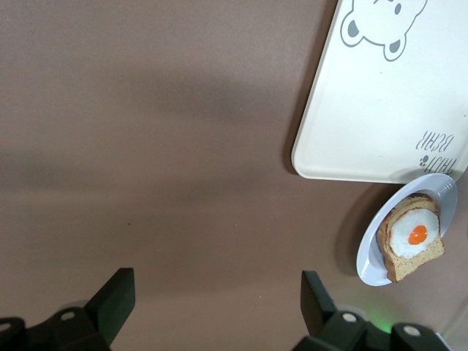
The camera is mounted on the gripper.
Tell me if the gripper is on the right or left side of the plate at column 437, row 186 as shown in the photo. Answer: left
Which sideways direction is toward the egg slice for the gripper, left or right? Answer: right
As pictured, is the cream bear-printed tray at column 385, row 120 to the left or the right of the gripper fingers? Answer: right
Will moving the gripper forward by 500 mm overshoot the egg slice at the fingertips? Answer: yes
